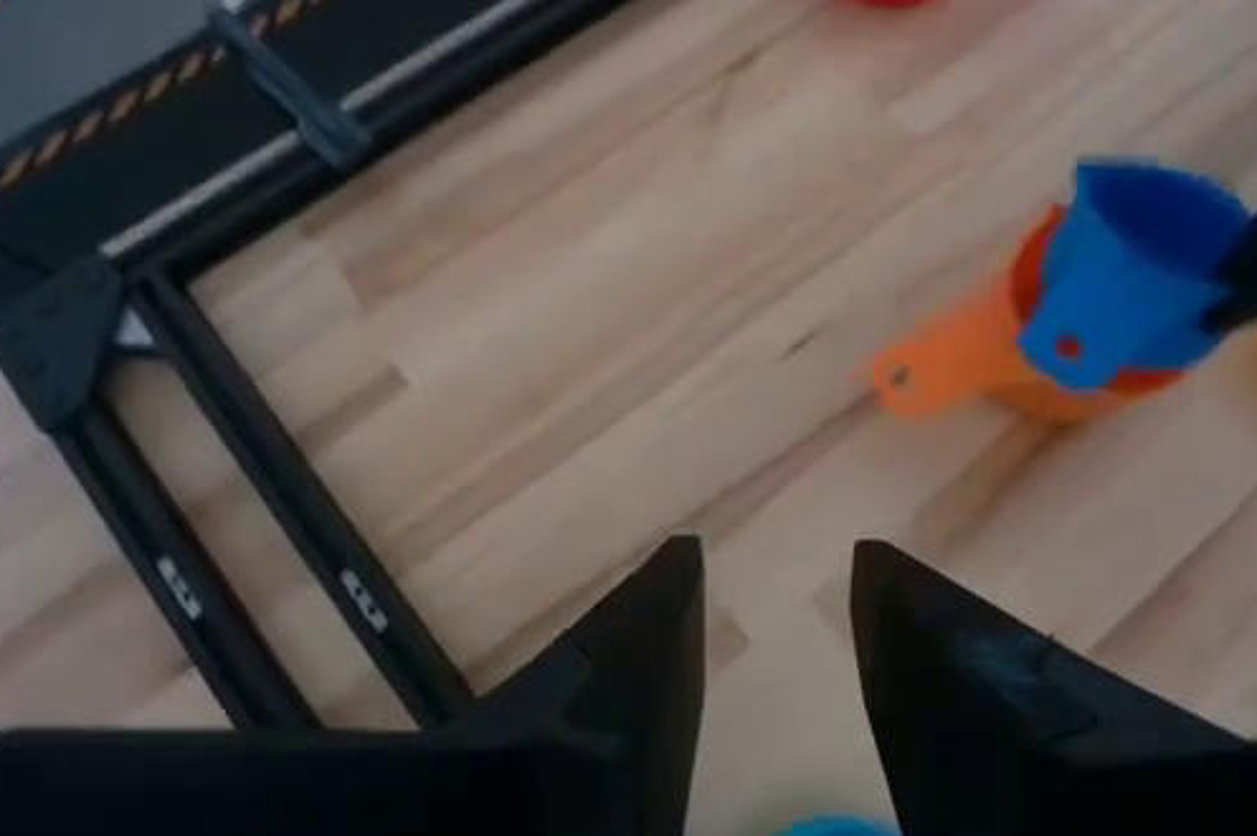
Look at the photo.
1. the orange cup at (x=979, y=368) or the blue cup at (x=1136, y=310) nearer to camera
the blue cup
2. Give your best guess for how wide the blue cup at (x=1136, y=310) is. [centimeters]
5.4 cm
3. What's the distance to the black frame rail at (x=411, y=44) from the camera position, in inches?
16.3 in
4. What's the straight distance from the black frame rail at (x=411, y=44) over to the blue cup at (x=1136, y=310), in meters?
0.365 m
